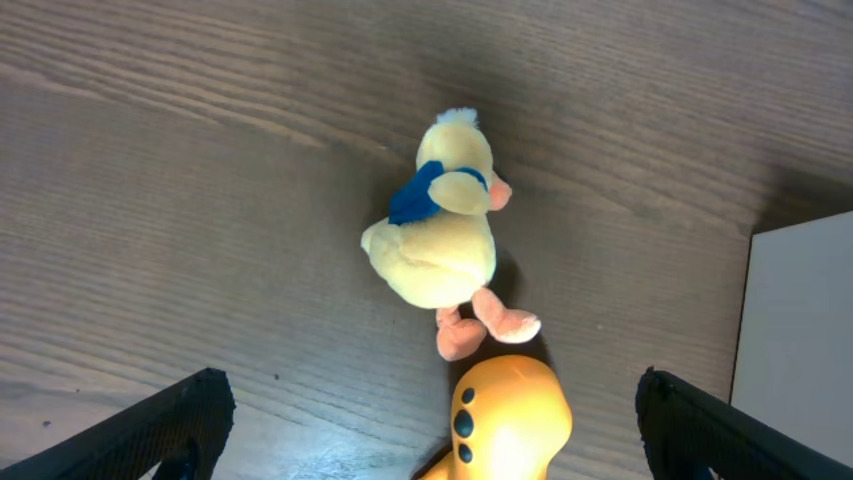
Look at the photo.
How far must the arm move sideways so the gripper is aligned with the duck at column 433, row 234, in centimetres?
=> 0.3 to the right
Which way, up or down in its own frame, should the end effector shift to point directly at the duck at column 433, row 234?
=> down
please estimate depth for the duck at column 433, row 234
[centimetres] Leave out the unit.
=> 23.2
